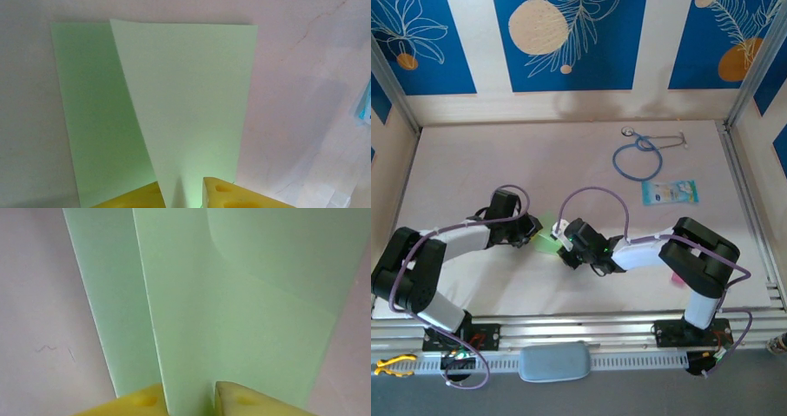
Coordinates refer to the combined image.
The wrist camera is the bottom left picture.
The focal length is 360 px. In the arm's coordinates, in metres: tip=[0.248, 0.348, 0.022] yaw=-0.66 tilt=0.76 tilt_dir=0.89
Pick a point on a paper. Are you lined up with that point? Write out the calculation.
Paper: pixel (266, 236)
Going straight down, the gripper lands at: (196, 401)
Offset right in the picture ≈ 0.022 m
Offset up in the picture ≈ 0.049 m
Picture right, in the arm's axes = (cos(yaw), sin(yaw)) = (cos(-0.66), sin(-0.66)) = (0.790, -0.613)
Picture up, in the arm's axes = (-sin(yaw), cos(yaw)) = (0.613, 0.790)
Move = offset right × picture right + offset up × picture up = 0.022 × (0.790, -0.613) + 0.049 × (0.613, 0.790) = (0.047, 0.025) m
Goal = tip + move = (0.248, 0.348) + (0.047, 0.025) = (0.295, 0.373) m
Length of the move = √(0.047² + 0.025²) = 0.053 m
Lined up (within 0.02 m)? 0.053 ≥ 0.02, so no
